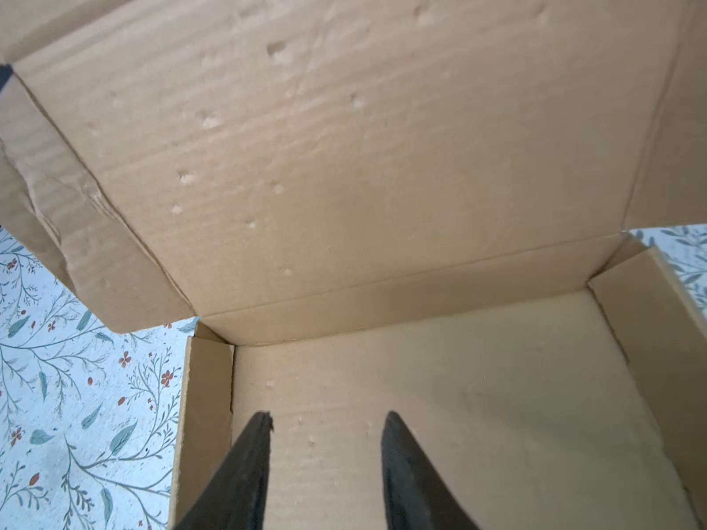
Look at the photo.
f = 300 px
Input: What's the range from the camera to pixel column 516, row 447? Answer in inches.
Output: roughly 7.6 in
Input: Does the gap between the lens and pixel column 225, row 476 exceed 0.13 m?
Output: nope
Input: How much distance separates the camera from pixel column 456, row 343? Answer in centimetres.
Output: roughly 22.1 cm
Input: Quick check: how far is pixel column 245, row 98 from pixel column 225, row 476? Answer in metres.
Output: roughly 0.122 m
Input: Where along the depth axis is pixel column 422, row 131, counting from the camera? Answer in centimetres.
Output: roughly 13.2 cm
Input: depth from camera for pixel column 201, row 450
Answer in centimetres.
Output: roughly 19.5 cm
